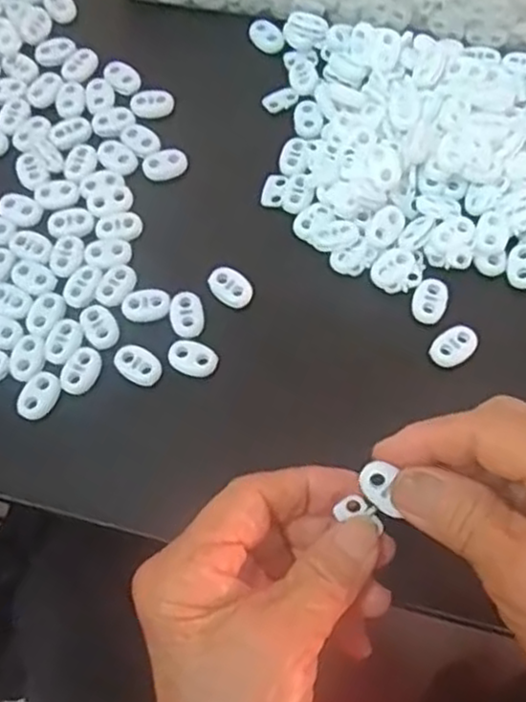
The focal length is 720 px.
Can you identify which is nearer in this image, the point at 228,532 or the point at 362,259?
the point at 228,532

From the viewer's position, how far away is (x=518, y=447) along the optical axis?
21.6 cm

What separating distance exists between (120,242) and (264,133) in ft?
0.32

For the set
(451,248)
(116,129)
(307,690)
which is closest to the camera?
(307,690)

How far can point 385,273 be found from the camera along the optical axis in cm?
33.9

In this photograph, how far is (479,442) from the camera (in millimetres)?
224

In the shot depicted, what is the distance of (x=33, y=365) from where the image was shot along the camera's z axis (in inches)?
12.80

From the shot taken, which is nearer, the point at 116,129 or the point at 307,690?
the point at 307,690

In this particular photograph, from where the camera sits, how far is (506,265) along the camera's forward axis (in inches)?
13.40

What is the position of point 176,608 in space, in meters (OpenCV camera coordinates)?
(-0.027, 0.079, 0.218)

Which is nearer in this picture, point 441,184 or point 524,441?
point 524,441

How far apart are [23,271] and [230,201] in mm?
106

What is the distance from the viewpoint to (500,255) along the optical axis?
34.0cm

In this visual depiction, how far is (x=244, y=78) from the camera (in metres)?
0.40

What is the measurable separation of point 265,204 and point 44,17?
0.584 ft

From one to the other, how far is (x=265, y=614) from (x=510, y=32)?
33.3 cm

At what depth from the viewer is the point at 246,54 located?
1.340ft

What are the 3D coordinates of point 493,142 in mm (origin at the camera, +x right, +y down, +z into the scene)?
(111, -101, 352)

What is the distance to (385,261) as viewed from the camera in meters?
0.34

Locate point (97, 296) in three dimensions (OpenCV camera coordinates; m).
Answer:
(-0.078, -0.026, 0.340)

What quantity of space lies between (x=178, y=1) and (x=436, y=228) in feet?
0.68

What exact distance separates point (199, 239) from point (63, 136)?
0.10 m

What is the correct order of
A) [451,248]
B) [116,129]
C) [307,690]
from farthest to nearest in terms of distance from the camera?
[116,129] > [451,248] > [307,690]
